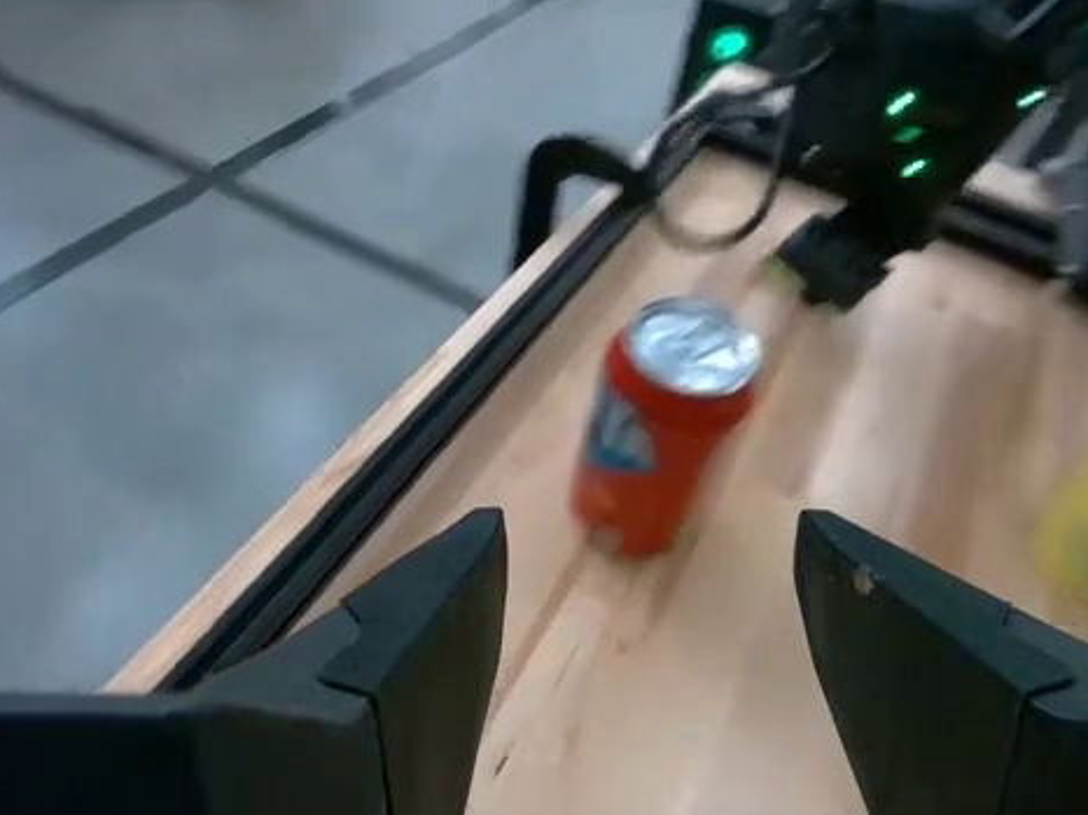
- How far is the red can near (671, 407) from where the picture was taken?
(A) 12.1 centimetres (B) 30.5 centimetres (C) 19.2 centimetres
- (B)
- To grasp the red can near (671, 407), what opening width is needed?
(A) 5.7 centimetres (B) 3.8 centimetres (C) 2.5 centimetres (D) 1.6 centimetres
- (A)
